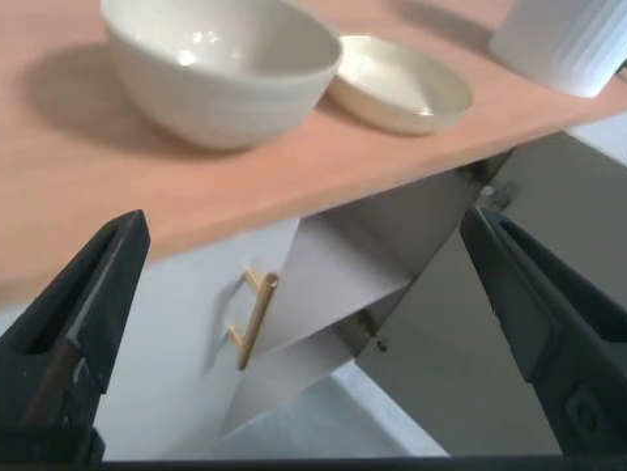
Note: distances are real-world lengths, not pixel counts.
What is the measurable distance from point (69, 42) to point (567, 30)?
542 mm

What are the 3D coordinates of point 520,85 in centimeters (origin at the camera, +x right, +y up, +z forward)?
(25.6, 18.7, 55.3)

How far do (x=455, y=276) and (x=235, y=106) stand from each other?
57.3 centimetres

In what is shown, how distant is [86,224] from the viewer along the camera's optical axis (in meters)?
0.197

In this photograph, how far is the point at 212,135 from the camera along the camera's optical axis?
9.39 inches

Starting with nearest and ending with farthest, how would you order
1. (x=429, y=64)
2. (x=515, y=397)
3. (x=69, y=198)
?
(x=69, y=198) < (x=429, y=64) < (x=515, y=397)

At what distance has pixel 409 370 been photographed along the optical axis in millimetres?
853

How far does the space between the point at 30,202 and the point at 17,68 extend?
0.148m

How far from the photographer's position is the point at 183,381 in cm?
41.1

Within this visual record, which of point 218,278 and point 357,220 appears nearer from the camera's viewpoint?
point 218,278

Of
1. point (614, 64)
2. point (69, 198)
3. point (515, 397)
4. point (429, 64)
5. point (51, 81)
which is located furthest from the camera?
point (515, 397)

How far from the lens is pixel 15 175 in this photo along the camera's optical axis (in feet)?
0.676

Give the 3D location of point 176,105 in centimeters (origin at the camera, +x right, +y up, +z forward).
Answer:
(-7.2, 6.9, 21.8)

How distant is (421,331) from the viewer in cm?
79.7

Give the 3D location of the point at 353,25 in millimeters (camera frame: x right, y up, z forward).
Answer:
(50, 275, 565)

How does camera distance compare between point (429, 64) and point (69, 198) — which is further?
point (429, 64)

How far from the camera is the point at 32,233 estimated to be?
0.184 m

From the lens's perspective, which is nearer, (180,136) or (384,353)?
(180,136)

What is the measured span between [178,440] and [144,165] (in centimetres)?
43.5

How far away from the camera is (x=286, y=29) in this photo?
30.9 cm

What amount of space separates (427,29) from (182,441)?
0.689 m

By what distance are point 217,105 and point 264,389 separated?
738 mm

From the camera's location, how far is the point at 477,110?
1.494 ft
